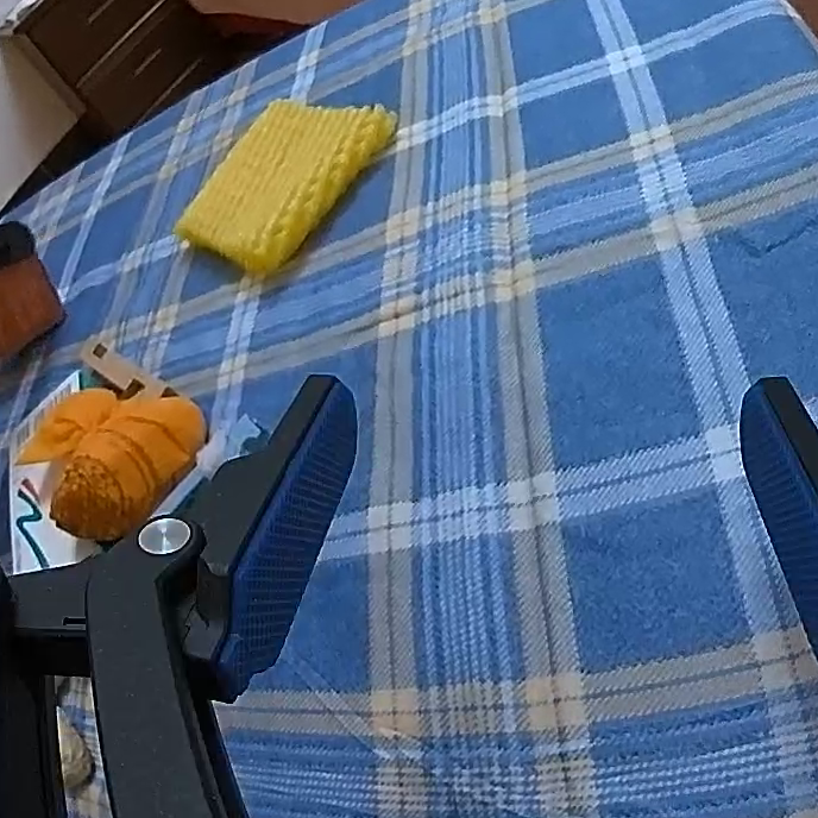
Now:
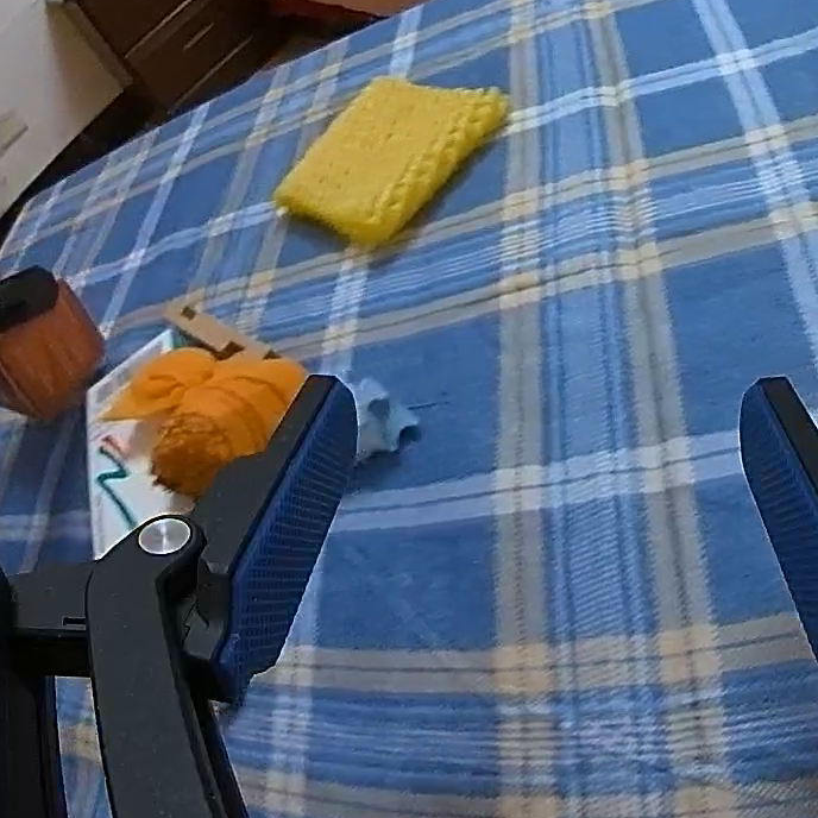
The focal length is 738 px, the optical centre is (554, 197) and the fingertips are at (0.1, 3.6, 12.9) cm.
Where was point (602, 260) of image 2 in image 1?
[476, 282]
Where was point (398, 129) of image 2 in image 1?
[288, 154]
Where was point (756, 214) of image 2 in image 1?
[636, 224]
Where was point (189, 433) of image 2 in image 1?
[83, 477]
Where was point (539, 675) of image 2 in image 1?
[411, 720]
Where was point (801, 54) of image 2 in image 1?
[693, 46]
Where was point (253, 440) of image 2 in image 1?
[145, 478]
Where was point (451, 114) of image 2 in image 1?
[337, 136]
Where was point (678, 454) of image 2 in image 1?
[546, 489]
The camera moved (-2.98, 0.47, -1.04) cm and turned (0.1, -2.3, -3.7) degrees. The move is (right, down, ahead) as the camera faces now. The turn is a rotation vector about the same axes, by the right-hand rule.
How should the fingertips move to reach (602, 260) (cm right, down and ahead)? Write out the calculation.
Match in image 1: (476, 282)
Lens distortion: small
Corrected for the turn = (476, 282) rotated by (-0.1, 2.3, 3.7) degrees = (500, 279)
Parallax in x = 500 - 602 = -102 px
Pixels from centre = 500 - 554 = -54 px
Depth = (focal length * move right - pixels from centre * move ahead) / parallax = (738 * (-2.98) - (-54) * (-1.04)) / (-102) = (-2199.24 - 56.16) / (-102) = -2255.4 / (-102) = 22.1 cm
Right of the camera = (x - centre x) * depth / focal length = (602 - 554) * 22.1 / 738 = 1.4 cm
Down from the camera = (y - centre y) * depth / focal length = (260 - 197) * 22.1 / 738 = 1.9 cm
Offset = (right, down, depth) - fingertips = (1.4, 1.9, 22.1) - (0.1, 3.6, 12.9) = (1.3, -1.7, 9.2) cm
Between the fingers? no
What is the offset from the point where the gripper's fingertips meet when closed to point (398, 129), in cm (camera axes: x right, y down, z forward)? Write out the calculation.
Match in image 1: (288, 154)
Lens distortion: too large to triangulate
Depth by eye: about 29.5 cm
Right of the camera: about -6.4 cm
Down from the camera: about -2.8 cm
Offset = (right, down, depth) - fingertips = (-6.4, -2.8, 29.5) - (0.1, 3.6, 12.9) = (-6.5, -6.4, 16.6) cm
Between the fingers? no
